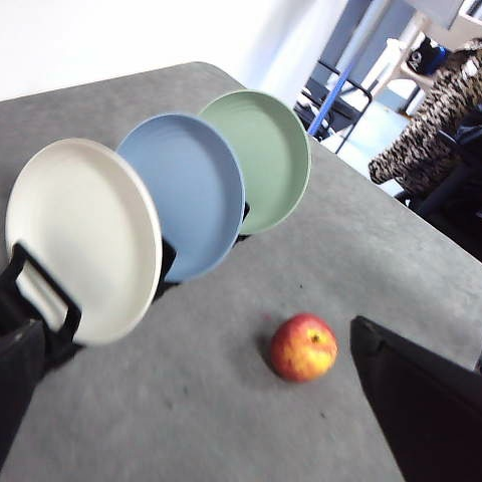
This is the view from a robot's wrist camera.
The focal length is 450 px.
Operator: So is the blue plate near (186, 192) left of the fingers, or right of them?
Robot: In this image, the blue plate near (186, 192) sits on the gripper's left.
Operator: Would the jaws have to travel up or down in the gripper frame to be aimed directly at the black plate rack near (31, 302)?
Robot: For pointing at the black plate rack near (31, 302), the required vertical shift in the gripper's own frame is down.
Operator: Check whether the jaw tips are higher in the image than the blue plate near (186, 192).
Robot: No.
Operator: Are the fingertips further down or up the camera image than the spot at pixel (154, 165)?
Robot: The fingertips are further down in the camera image.
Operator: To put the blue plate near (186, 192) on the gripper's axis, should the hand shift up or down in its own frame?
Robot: In the end effector's frame, pointing straight at the blue plate near (186, 192) requires the gripper to move down.
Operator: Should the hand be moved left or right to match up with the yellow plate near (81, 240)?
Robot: To reach the yellow plate near (81, 240), the hand has to go left.
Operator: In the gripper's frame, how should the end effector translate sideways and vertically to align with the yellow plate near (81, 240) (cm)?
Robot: In the gripper's own frame, pointing the fingers straight at the yellow plate near (81, 240) calls for a shift of 12.5 cm left and 9.9 cm down.
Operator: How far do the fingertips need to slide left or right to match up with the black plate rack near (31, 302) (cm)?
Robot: Seen from the wrist camera, the black plate rack near (31, 302) is offset from the fingertips by 17.9 cm left.
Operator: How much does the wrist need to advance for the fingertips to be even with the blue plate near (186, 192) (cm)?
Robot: The forward distance from the fingertips along the gripper's pointing direction to the blue plate near (186, 192) is 43.5 cm.
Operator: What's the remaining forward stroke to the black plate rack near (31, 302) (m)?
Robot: Ignoring sideways offset, the black plate rack near (31, 302) is ahead of the fingertips along the gripper's pointing direction by 0.322 m.
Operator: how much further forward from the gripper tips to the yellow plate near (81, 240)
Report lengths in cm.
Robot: The axial distance from the jaws to the yellow plate near (81, 240) is 34.6 cm.
